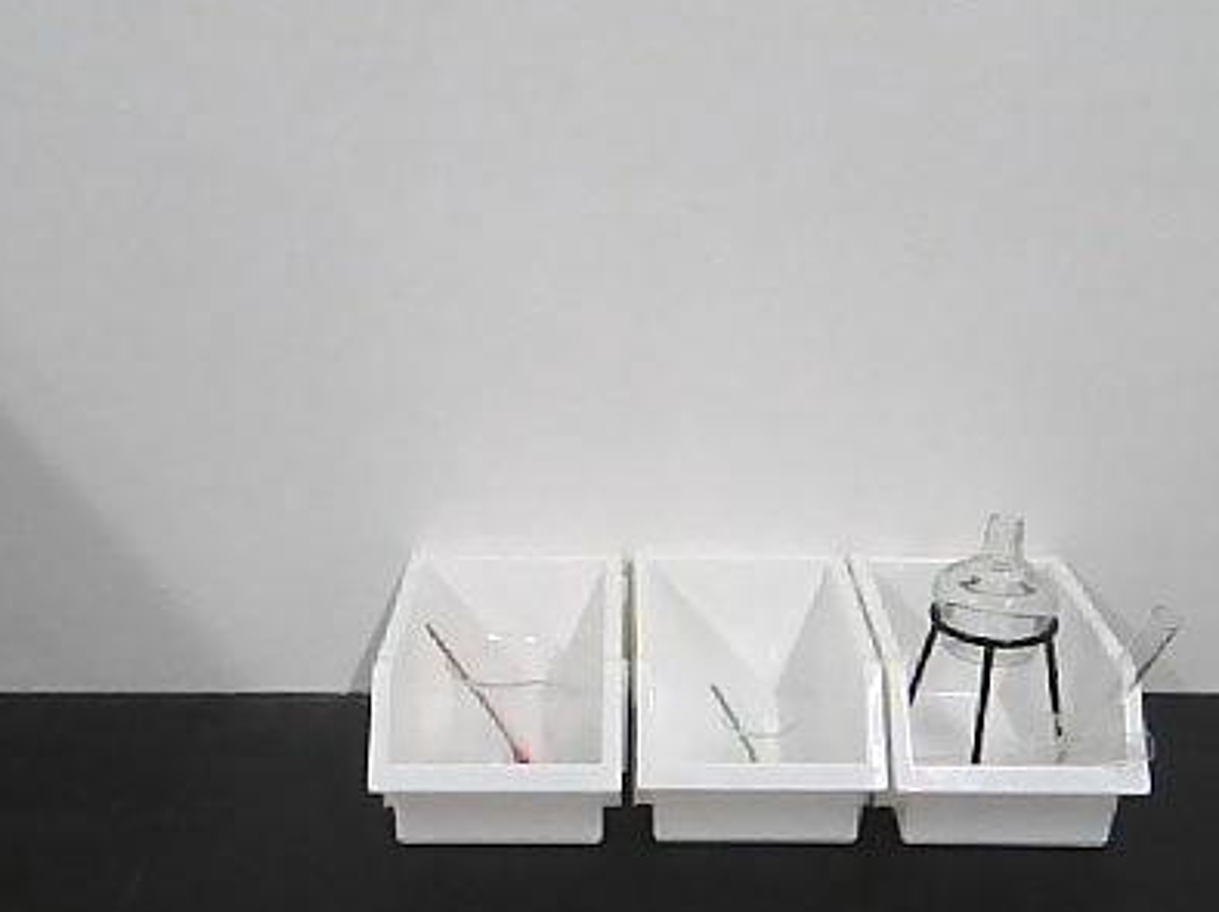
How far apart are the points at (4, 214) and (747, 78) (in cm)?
50.0
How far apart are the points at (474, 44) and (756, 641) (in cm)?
45.1
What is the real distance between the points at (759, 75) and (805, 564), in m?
0.333
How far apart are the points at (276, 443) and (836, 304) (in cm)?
40.0
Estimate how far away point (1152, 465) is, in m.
1.083
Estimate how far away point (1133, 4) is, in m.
0.961
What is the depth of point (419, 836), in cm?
95.7
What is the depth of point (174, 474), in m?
1.077
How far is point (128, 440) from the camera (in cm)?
107.3
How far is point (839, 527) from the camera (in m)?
1.100
